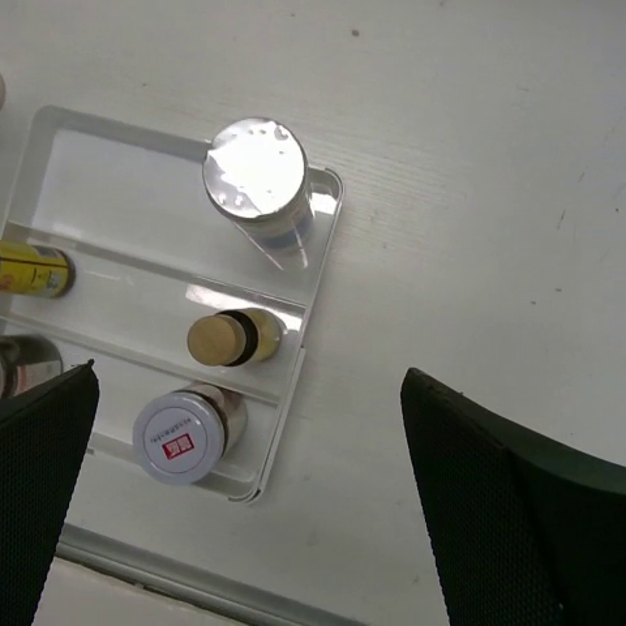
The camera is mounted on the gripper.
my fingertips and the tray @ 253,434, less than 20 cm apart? No
